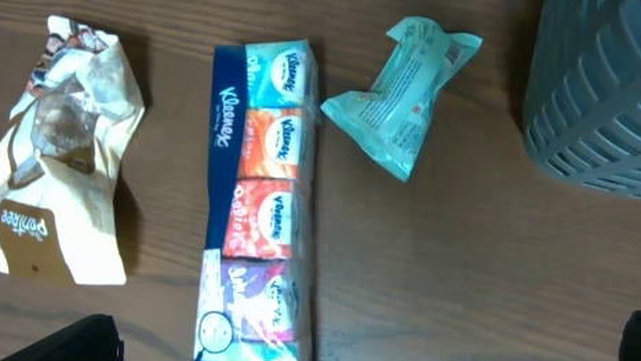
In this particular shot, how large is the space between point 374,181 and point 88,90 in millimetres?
230

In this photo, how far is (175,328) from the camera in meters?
0.360

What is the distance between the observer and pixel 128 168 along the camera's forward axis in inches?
15.39

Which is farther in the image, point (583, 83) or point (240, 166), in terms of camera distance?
point (240, 166)

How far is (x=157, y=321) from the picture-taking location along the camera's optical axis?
1.190 feet

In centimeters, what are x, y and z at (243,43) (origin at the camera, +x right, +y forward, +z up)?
(-6.8, 40.1, 12.2)

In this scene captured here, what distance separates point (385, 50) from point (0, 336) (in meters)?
0.404

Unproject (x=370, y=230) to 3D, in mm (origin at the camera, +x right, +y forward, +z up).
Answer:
(40, 356, -40)

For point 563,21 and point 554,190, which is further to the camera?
point 554,190

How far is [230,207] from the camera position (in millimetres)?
310

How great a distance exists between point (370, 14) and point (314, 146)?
0.432ft

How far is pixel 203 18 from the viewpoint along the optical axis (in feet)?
1.346

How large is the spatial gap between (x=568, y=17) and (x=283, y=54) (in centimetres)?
18.7

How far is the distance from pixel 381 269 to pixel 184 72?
24.3cm

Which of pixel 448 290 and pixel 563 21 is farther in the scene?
pixel 448 290

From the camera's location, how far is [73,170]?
35.6 cm

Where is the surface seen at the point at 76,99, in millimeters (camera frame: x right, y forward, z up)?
(-195, 362, 64)

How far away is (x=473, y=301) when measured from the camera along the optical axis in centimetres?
33.7

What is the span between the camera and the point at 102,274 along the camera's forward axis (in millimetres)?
353

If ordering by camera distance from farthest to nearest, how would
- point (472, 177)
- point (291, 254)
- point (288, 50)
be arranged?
1. point (472, 177)
2. point (288, 50)
3. point (291, 254)

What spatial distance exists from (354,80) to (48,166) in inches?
9.82

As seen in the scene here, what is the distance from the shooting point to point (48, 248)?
0.346 metres

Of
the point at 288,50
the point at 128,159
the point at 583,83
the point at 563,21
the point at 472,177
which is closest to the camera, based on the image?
the point at 583,83
